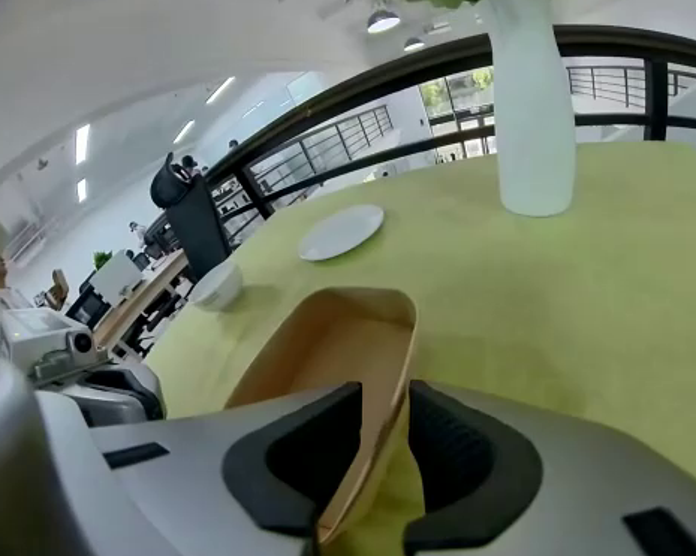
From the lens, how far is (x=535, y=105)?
134 millimetres

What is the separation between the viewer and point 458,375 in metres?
0.137

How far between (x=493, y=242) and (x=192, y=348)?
446 millimetres

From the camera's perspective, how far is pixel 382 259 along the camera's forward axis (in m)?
0.270

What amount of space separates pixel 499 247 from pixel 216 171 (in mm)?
1023

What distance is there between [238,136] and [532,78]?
5.973m

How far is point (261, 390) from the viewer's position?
0.163 metres

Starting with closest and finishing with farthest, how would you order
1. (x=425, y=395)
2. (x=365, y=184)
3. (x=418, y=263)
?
1. (x=425, y=395)
2. (x=418, y=263)
3. (x=365, y=184)

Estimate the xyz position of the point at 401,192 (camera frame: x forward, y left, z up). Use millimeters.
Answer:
(392, -97, 160)

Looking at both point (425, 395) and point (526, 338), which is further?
point (526, 338)

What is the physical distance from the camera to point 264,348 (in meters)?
0.166

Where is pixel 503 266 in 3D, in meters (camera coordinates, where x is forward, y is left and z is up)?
(0.178, -0.143, 0.009)

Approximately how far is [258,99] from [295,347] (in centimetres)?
569.2

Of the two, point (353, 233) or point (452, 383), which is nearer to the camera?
point (452, 383)

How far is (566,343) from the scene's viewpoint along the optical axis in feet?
0.355

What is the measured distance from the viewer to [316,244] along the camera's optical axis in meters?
0.369

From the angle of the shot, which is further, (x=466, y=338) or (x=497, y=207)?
(x=497, y=207)

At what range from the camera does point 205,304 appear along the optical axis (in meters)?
0.322

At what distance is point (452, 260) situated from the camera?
0.215 m

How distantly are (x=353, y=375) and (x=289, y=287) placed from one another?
0.594 feet

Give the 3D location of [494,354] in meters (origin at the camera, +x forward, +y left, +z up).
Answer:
(0.133, -0.100, -0.055)

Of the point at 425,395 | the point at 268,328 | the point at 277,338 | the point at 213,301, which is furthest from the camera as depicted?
the point at 213,301

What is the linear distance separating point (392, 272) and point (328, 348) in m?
0.106
